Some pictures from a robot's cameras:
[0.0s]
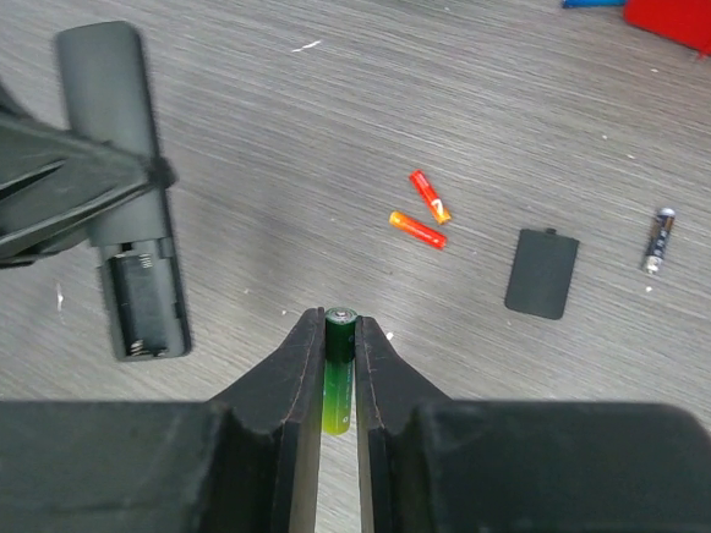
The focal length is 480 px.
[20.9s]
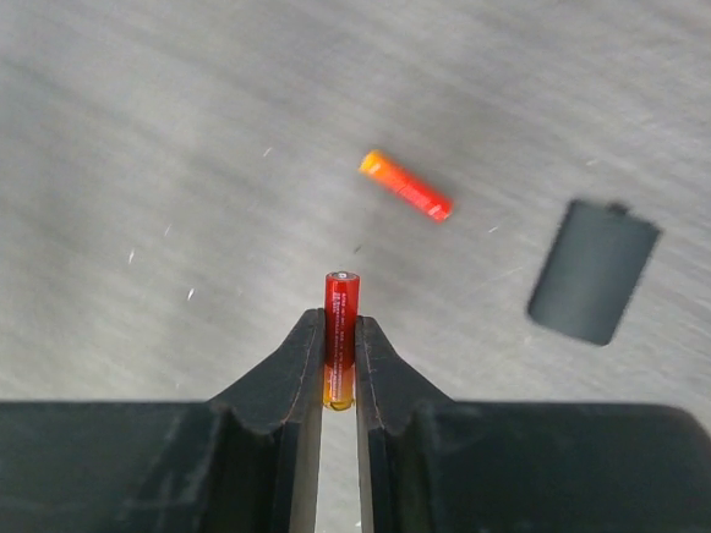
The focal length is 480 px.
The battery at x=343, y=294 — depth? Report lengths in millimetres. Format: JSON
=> {"estimate_mm": 140}
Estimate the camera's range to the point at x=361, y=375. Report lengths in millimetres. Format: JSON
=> {"estimate_mm": 95}
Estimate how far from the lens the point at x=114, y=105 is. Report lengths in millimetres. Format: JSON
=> {"estimate_mm": 219}
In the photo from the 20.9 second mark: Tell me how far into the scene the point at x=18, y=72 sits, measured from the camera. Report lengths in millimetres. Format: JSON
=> {"estimate_mm": 221}
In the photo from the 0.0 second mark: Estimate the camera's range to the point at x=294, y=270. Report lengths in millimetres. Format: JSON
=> {"estimate_mm": 358}
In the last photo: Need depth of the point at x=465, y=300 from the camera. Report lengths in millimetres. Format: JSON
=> {"estimate_mm": 217}
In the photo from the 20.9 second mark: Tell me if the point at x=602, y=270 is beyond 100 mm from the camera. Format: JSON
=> {"estimate": true}
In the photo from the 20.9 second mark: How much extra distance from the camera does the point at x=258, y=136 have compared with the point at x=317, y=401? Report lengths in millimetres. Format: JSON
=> {"estimate_mm": 112}
